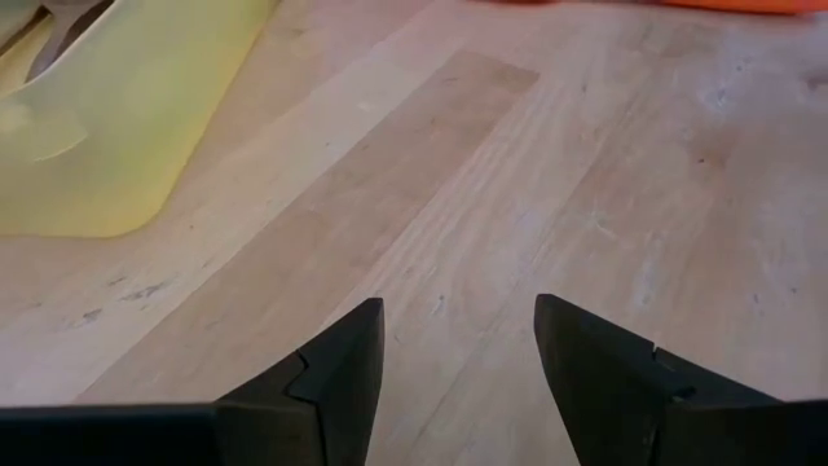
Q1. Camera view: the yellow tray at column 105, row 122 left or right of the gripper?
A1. left

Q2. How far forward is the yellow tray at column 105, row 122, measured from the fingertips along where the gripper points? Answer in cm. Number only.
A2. 5.0

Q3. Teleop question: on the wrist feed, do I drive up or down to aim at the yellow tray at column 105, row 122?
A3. up

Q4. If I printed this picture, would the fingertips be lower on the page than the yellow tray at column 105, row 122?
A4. yes

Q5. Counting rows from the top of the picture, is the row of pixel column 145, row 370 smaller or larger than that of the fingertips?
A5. larger

